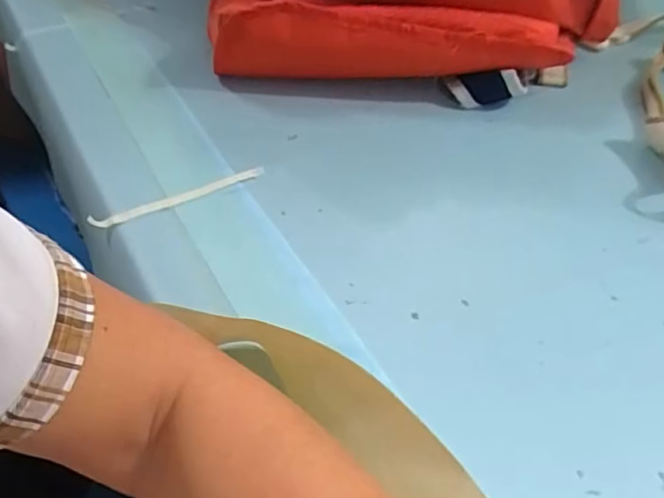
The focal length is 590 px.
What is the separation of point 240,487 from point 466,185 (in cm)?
29.6

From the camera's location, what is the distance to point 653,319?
372mm

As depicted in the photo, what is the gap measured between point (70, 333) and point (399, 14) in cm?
40.3

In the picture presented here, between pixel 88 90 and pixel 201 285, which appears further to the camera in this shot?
pixel 88 90

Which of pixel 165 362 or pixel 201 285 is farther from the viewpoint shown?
pixel 201 285

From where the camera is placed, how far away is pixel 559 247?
0.415 meters

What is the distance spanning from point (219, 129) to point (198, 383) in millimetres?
286

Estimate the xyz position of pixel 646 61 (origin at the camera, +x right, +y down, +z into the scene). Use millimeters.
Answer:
(298, -178, 573)

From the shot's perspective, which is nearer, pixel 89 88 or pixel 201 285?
pixel 201 285

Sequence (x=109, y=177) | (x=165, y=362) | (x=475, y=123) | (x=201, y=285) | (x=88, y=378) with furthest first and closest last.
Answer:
1. (x=475, y=123)
2. (x=109, y=177)
3. (x=201, y=285)
4. (x=165, y=362)
5. (x=88, y=378)

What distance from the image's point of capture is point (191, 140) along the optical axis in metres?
0.480

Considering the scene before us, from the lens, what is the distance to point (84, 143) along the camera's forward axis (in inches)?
19.35

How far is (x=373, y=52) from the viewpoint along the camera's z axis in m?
0.512

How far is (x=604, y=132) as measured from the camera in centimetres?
50.2

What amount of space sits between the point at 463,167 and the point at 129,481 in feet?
1.079

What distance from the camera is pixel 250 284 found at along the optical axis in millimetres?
389

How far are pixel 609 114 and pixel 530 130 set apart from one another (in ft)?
0.269

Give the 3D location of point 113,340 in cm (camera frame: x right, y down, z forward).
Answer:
(-9.2, 3.9, 24.3)

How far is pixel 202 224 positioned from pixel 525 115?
292 mm

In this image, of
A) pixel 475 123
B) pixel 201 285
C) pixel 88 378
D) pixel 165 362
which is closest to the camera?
pixel 88 378

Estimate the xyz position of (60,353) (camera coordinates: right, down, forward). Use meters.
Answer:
(-0.105, 0.040, 0.220)

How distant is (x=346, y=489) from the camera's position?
23.8cm

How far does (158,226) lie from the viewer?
41.9 centimetres
